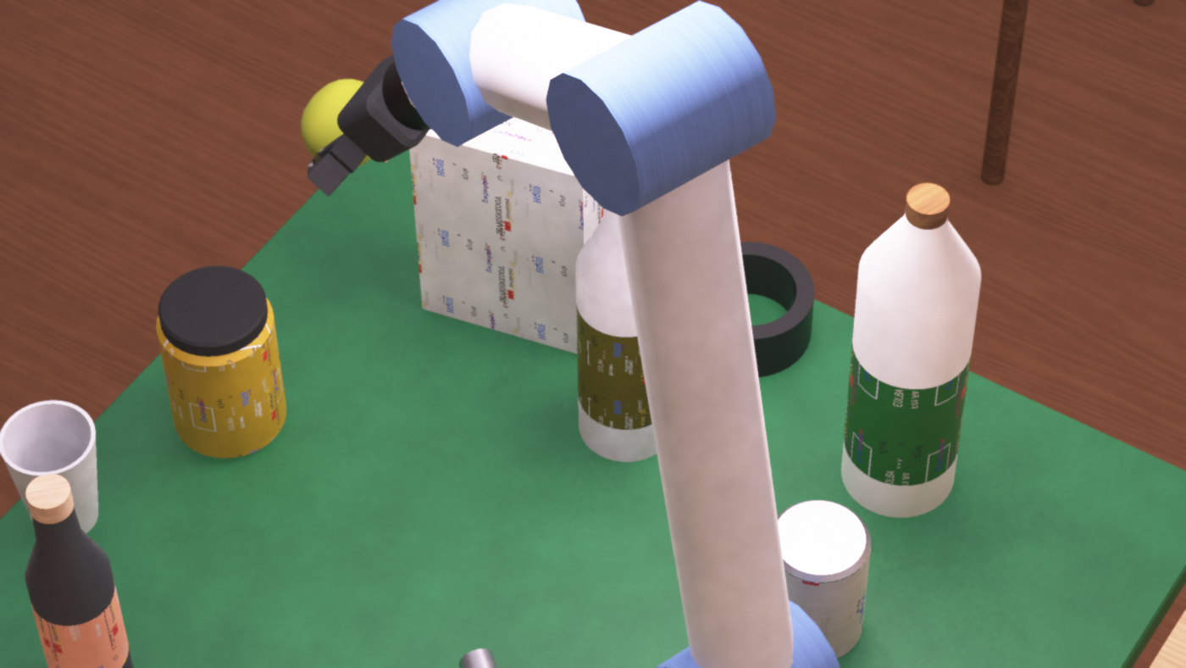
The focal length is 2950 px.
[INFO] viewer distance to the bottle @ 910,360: 2.13 meters
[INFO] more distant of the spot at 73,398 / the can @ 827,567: the spot at 73,398
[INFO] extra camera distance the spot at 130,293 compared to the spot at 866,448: 1.21 meters
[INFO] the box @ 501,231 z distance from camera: 2.31 meters
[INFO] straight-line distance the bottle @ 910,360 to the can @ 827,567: 0.16 meters
